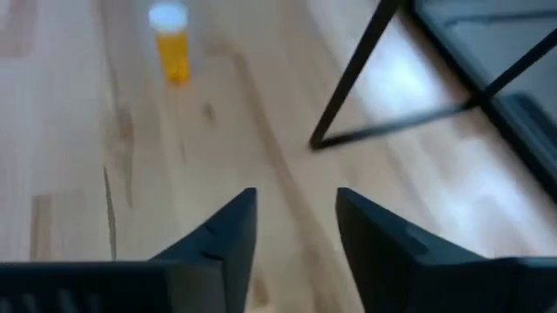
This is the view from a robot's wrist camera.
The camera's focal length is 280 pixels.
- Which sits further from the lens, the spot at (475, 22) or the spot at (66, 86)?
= spot at (475, 22)
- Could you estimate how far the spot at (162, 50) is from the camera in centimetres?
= 21.8
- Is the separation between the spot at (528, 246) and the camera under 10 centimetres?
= no
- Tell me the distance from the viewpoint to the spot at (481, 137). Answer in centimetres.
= 28.1
